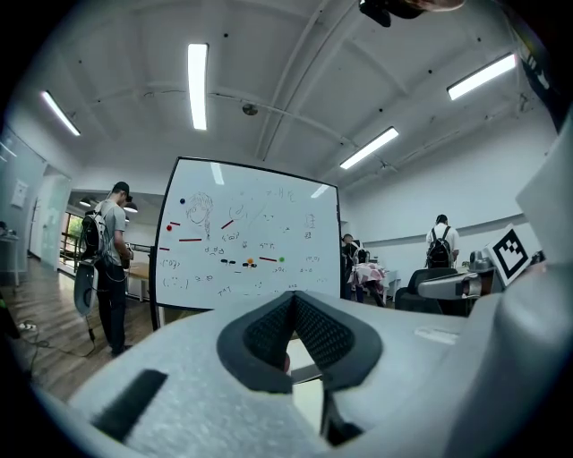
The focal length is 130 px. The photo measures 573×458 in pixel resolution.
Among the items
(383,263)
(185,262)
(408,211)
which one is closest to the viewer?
(185,262)

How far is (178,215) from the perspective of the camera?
0.65m

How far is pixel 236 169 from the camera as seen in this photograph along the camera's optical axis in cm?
82.3

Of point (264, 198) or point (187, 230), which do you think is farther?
point (264, 198)

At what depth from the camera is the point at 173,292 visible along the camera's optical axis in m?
0.56

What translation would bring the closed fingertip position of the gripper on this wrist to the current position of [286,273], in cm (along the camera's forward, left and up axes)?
(69.7, 2.4, -23.3)

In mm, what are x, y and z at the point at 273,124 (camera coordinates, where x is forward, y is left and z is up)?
(2253, 294, 1987)

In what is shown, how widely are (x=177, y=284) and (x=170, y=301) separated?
0.383 ft

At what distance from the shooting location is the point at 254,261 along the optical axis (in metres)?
0.76

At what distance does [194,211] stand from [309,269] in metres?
0.80

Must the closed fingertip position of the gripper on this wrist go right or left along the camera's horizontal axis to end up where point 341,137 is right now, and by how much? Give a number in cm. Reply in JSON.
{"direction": "right", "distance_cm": 90.9}

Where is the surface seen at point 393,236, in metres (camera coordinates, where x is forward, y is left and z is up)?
(2.844, -2.575, -0.238)

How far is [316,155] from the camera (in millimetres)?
3110

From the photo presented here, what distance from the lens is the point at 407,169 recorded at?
2474 mm

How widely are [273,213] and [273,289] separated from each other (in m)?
0.47

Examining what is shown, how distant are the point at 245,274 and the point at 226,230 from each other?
0.27 meters

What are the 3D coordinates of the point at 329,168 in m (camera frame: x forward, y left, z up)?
(3.302, -1.078, 1.532)

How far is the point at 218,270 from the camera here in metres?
0.68

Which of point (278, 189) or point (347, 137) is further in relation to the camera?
point (347, 137)

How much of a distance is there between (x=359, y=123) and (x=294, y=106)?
1.30 m

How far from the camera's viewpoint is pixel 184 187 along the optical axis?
686 mm

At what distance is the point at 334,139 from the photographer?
2.54m

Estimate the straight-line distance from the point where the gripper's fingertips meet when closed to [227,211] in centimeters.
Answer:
75.9

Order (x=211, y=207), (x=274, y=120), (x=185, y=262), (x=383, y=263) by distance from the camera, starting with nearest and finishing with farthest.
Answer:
(x=185, y=262), (x=211, y=207), (x=274, y=120), (x=383, y=263)

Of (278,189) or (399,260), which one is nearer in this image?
(278,189)

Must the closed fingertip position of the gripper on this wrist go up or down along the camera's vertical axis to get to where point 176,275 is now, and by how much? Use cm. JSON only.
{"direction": "down", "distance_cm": 21.0}

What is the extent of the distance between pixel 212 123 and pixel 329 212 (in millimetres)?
3094
